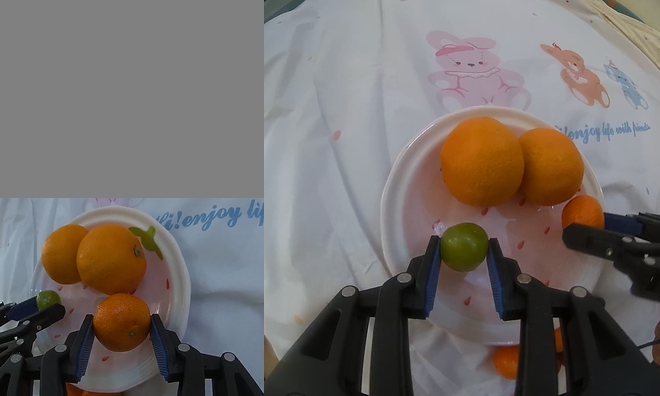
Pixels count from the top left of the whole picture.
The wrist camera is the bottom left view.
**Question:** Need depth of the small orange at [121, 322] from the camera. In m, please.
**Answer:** 0.097 m

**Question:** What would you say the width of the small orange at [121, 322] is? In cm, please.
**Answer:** 3.9 cm

